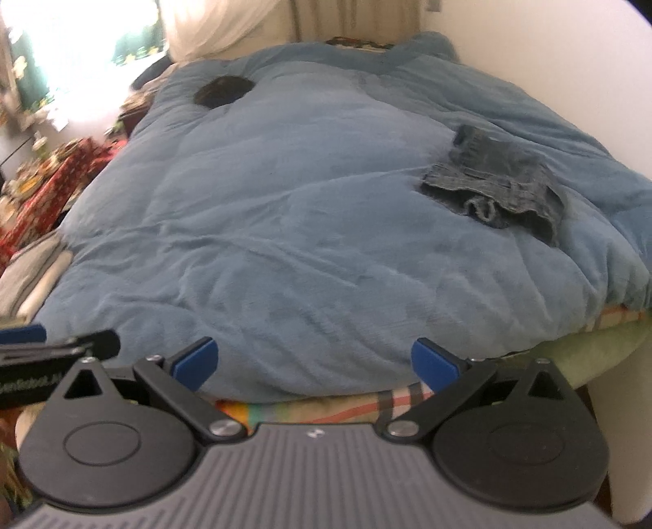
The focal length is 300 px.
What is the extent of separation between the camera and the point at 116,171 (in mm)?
761

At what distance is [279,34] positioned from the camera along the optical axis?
148.2 cm

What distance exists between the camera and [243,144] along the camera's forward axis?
70.5 cm

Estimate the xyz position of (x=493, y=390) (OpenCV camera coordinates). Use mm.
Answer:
(53, 38, 71)

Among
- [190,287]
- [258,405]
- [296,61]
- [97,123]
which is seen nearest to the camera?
[258,405]

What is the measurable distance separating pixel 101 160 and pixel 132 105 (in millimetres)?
436

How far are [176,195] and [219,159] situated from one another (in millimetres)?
144

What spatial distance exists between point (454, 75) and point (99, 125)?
97.77 inches

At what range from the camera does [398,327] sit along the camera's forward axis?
1.105 feet

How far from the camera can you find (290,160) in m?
0.620

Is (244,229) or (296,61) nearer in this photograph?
(244,229)

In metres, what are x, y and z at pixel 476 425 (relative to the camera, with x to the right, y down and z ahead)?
(0.035, 0.035, 0.051)

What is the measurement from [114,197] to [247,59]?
1196 millimetres

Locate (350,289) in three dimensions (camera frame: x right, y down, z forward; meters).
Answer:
(0.046, 0.035, 0.378)

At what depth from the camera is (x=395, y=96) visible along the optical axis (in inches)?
42.08

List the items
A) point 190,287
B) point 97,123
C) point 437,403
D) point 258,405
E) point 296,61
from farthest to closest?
1. point 97,123
2. point 296,61
3. point 190,287
4. point 258,405
5. point 437,403

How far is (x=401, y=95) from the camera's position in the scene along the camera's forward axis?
43.04 inches

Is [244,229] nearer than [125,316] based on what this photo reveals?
No

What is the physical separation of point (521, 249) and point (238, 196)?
0.518 m

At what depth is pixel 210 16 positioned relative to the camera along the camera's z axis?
131.7 centimetres

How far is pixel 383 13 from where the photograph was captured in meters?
1.380

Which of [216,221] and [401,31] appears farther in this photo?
[401,31]

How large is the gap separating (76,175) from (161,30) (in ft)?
3.595
